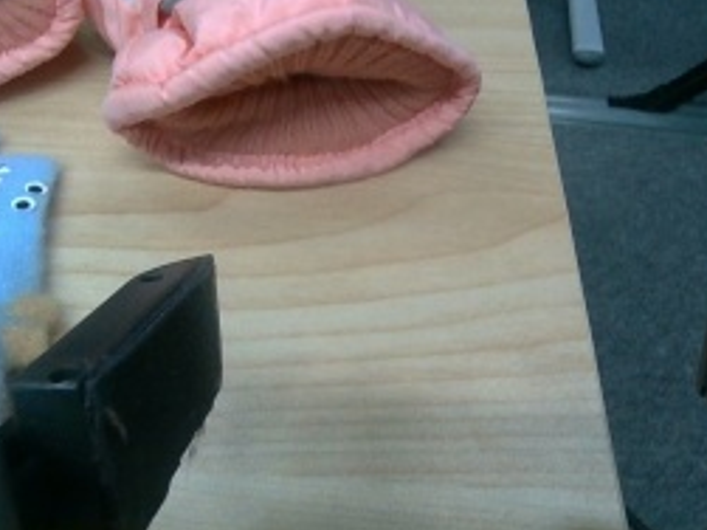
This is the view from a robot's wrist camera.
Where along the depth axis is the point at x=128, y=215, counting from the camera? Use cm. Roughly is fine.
17
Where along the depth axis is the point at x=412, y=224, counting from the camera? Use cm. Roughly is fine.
17
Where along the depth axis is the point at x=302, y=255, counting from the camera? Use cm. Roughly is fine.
16
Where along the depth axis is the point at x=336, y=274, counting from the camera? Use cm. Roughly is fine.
16
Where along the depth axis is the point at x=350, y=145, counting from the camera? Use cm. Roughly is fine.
18
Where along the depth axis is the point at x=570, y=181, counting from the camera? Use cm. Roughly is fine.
110
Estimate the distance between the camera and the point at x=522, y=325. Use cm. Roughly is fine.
15
